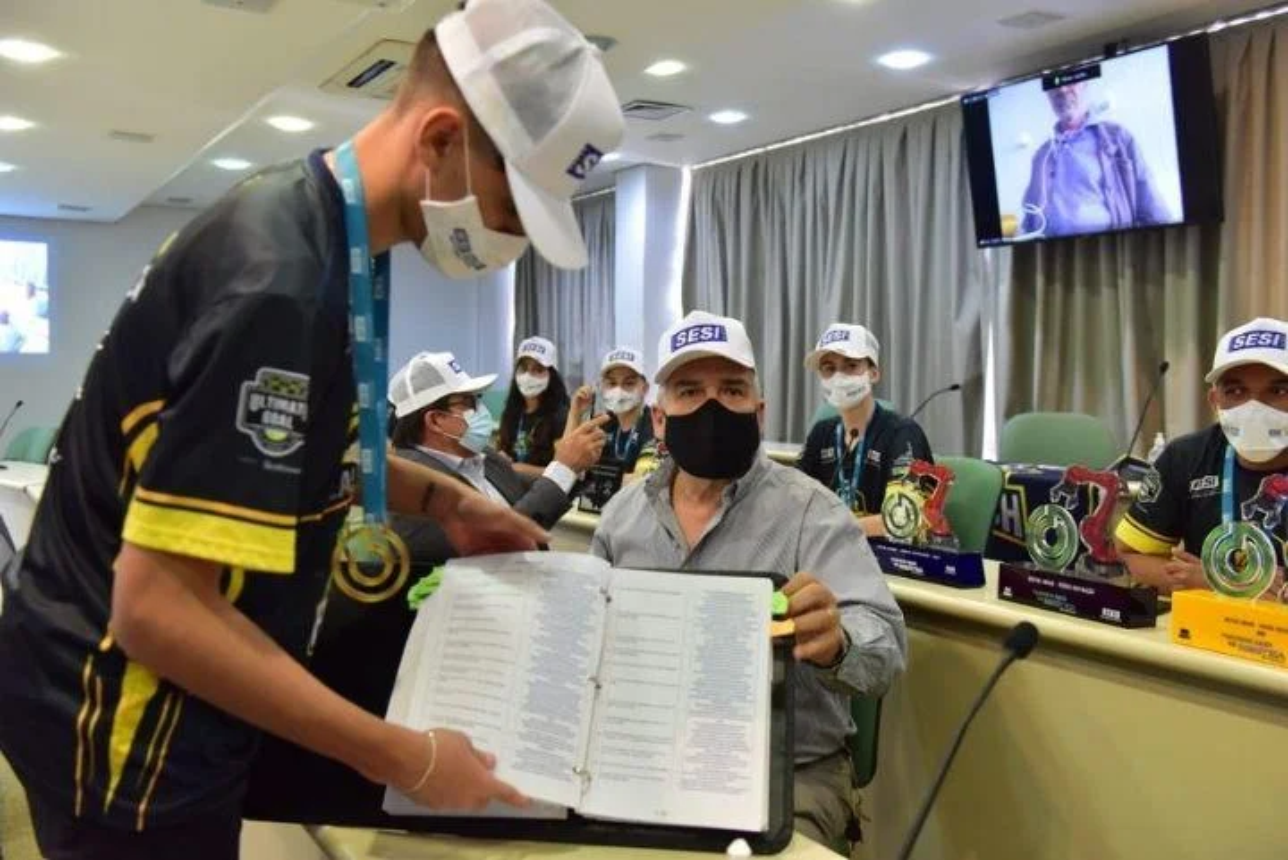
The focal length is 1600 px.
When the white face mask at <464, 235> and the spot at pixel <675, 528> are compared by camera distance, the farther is the spot at pixel <675, 528>.
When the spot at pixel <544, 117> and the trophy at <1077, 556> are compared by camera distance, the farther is the trophy at <1077, 556>.
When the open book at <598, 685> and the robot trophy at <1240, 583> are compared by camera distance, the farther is the robot trophy.
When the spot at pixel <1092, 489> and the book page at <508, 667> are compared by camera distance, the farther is the spot at pixel <1092, 489>.
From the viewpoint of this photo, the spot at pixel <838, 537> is 2.41 metres away.
